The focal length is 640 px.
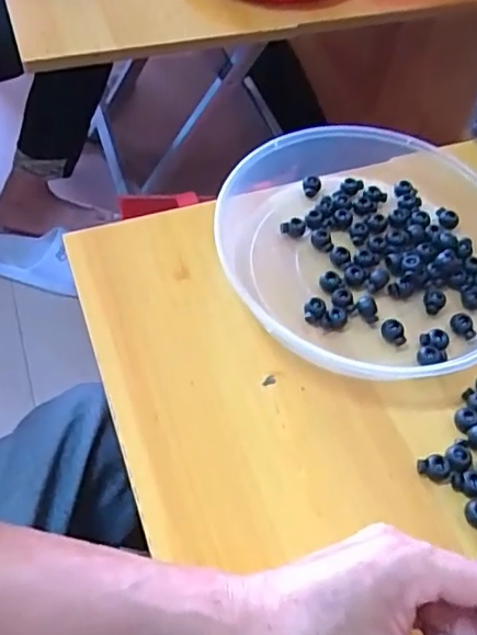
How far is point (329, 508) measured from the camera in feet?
1.323

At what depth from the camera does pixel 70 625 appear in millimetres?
308

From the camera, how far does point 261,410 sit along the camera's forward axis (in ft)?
1.410

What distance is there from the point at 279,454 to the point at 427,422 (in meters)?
0.101

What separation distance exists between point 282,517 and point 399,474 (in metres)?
0.078

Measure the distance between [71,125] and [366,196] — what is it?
0.615 m

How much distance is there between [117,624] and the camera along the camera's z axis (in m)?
0.310

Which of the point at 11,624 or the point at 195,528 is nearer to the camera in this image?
the point at 11,624

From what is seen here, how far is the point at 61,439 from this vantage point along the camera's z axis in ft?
1.869

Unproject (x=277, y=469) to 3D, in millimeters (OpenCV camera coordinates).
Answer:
(25, 95, 413)

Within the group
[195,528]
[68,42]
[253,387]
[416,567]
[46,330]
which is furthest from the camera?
[46,330]

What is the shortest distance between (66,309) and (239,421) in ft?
2.370

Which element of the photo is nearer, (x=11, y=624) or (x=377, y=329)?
(x=11, y=624)

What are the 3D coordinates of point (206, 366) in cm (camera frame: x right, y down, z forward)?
(-2.2, 3.3, 44.1)

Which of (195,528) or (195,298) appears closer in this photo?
(195,528)

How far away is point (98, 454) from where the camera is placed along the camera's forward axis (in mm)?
562

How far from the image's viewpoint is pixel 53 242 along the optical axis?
1.063 meters

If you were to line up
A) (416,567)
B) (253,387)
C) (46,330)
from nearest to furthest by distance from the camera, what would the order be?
(416,567) < (253,387) < (46,330)

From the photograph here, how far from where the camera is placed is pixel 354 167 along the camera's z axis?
21.93 inches

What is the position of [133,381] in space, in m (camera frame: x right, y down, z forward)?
(-0.071, 0.042, 0.434)

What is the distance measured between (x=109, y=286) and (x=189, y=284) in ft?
0.195

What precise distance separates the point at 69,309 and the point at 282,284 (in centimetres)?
68.5

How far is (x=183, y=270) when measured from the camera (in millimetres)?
477
